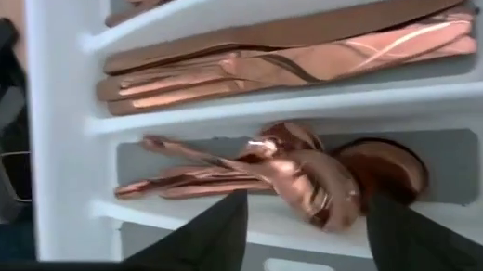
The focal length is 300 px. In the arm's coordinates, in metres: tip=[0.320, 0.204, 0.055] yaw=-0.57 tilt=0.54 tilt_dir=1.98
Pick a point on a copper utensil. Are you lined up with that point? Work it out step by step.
Copper utensil: pixel (315, 29)
Spot straight below the gripper: (320, 189)
Offset right in the picture: about -0.014 m
Offset up in the picture: about 0.076 m
Picture right, in the arm's axes = (cos(yaw), sin(yaw)) = (cos(-0.57), sin(-0.57)) = (0.842, -0.540)
Picture up, in the arm's axes = (-sin(yaw), cos(yaw)) = (0.540, 0.842)
Move = offset right * picture right + offset up * picture up = -0.014 * (0.842, -0.540) + 0.076 * (0.540, 0.842) = (0.029, 0.072) m
Target = tip + move = (0.320, 0.204) + (0.029, 0.072) = (0.349, 0.276) m
Distance to move = sqrt(0.029^2 + 0.072^2) = 0.078 m
Lined up (within 0.02 m)? 0.078 >= 0.02, so no
